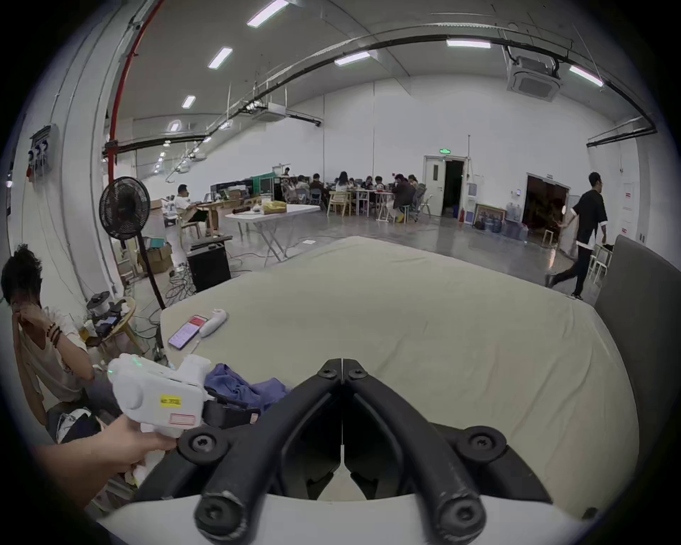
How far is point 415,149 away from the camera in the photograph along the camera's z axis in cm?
575.9

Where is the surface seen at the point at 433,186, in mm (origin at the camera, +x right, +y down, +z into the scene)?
(3162, -2939, 5980)

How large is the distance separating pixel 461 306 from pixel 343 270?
0.588m

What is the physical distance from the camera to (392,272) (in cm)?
101.1

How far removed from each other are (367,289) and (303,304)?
276 millimetres

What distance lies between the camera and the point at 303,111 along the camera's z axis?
750.3 centimetres

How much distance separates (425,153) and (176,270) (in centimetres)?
732.6

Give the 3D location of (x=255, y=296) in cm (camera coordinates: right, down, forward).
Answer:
(-35.4, 10.1, 79.0)

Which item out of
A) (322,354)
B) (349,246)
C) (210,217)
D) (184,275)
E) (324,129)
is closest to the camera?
(322,354)

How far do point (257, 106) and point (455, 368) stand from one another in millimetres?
7125

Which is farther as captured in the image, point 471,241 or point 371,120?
point 371,120

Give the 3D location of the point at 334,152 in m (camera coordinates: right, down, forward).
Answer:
(-0.247, -5.088, 7.537)

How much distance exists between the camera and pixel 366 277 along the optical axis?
95.6 cm

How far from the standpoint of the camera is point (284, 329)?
614mm

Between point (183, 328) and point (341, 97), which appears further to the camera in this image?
point (341, 97)

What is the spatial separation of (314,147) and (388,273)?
908.3 cm

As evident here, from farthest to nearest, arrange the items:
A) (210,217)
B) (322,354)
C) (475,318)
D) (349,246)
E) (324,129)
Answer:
1. (324,129)
2. (210,217)
3. (349,246)
4. (475,318)
5. (322,354)

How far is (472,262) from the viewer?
2.642 meters

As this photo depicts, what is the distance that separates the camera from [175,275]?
6.645ft

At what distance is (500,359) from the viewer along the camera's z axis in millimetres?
447

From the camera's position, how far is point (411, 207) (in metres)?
4.756

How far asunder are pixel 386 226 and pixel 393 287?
380.8 cm
